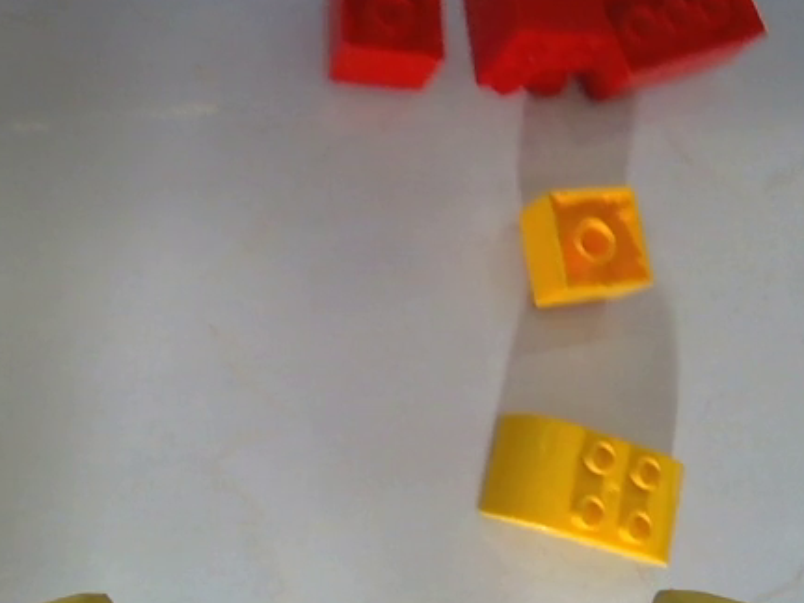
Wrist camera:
### Which half of the photo should I crop off to remove the small orange-yellow brick at (587, 246), left or right?
A) right
B) left
A

### Which is nearer to bumping into the top border of the picture: the small orange-yellow brick at (587, 246) or the yellow brick at (581, 490)?
A) the small orange-yellow brick
B) the yellow brick
A

### Reading the photo row by row from the bottom, which of the small orange-yellow brick at (587, 246) or the yellow brick at (581, 490) would you reach first?
A) the yellow brick
B) the small orange-yellow brick
A

